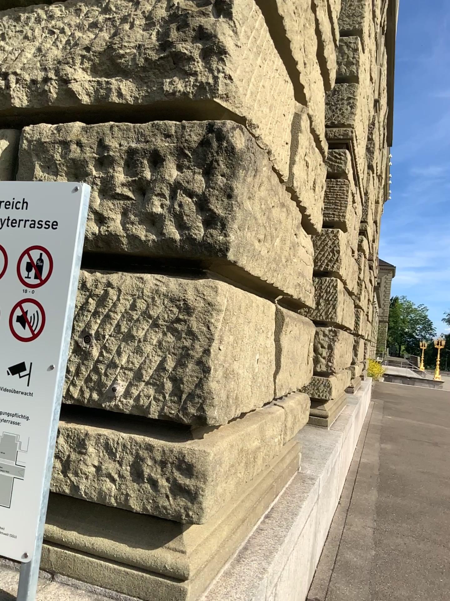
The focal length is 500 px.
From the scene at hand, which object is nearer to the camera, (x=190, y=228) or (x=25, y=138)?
(x=190, y=228)

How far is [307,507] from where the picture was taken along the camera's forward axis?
8.34 ft

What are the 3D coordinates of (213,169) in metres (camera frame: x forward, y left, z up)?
(1.56, 0.03, 0.39)

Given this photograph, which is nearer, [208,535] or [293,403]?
[208,535]

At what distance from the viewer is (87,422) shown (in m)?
1.61

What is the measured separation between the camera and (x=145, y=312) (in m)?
1.57

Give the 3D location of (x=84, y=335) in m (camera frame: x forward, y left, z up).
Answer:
(1.62, 0.45, -0.14)

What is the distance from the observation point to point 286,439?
265cm

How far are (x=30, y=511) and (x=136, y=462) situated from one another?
0.32 m

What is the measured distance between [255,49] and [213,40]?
30cm

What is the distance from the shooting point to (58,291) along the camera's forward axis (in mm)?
1479

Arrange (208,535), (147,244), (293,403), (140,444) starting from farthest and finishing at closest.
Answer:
(293,403)
(208,535)
(147,244)
(140,444)

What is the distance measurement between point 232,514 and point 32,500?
819mm

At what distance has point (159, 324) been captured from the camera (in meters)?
1.55

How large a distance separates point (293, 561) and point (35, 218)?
5.31ft

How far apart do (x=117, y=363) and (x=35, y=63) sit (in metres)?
1.16

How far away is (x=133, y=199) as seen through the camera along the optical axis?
162cm

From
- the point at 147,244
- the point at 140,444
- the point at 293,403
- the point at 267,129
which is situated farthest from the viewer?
the point at 293,403

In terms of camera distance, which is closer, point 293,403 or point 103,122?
point 103,122

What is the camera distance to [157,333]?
1552mm

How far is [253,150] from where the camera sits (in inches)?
67.2

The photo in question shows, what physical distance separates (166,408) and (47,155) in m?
0.98

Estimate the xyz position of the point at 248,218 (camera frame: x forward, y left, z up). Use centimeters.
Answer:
(173, -8, 26)
